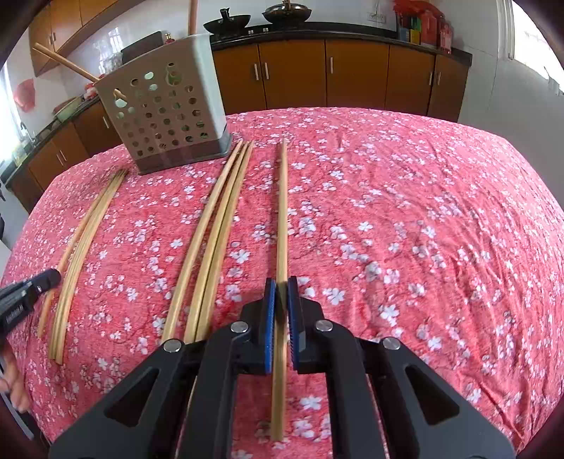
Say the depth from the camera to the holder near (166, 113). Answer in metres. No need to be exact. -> approximately 0.18 m
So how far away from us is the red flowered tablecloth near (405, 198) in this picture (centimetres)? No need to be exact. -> approximately 17 cm
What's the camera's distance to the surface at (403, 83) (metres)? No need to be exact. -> approximately 1.04 m
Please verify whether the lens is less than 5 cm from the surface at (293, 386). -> nope
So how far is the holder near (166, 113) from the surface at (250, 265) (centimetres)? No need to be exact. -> approximately 18 cm
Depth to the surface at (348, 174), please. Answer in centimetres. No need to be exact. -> approximately 20 cm
